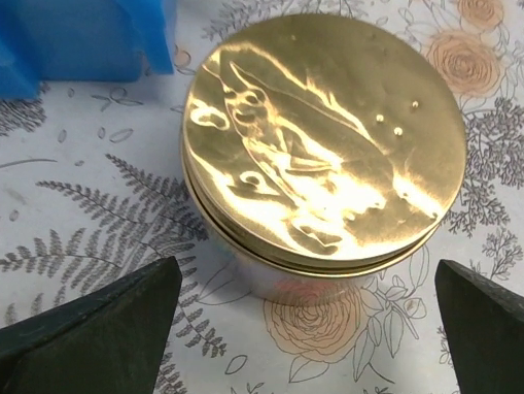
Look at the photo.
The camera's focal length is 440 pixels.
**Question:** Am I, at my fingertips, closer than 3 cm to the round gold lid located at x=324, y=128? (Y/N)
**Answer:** N

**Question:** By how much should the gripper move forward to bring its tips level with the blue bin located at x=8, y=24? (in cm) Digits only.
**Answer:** 6.8

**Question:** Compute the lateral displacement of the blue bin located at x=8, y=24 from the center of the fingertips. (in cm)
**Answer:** 10.3 left

